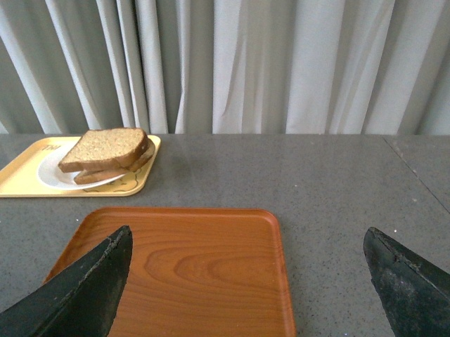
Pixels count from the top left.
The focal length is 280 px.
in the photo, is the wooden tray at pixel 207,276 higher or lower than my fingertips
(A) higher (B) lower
B
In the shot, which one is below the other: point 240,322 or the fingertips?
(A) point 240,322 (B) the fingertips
A
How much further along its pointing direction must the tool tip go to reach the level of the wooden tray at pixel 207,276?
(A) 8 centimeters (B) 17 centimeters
B
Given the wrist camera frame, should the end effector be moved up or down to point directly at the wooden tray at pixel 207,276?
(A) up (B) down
B
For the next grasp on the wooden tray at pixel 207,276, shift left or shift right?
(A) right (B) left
B
